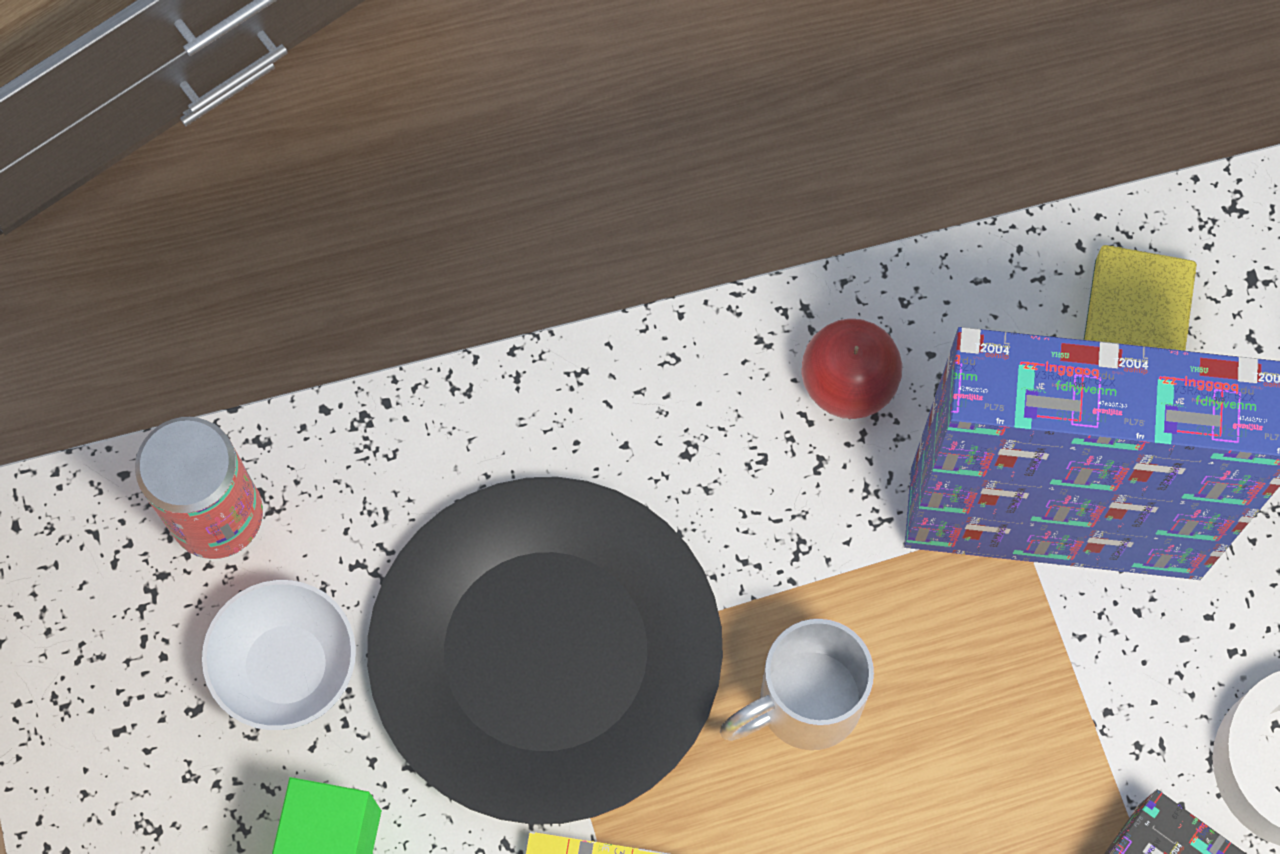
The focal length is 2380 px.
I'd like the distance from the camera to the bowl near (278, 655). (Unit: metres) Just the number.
1.63
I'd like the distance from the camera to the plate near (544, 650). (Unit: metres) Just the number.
1.63
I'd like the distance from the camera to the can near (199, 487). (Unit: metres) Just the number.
1.55
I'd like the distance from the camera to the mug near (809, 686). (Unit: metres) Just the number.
1.62
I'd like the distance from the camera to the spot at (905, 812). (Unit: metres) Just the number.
1.60
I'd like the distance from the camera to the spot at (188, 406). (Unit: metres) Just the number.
2.55
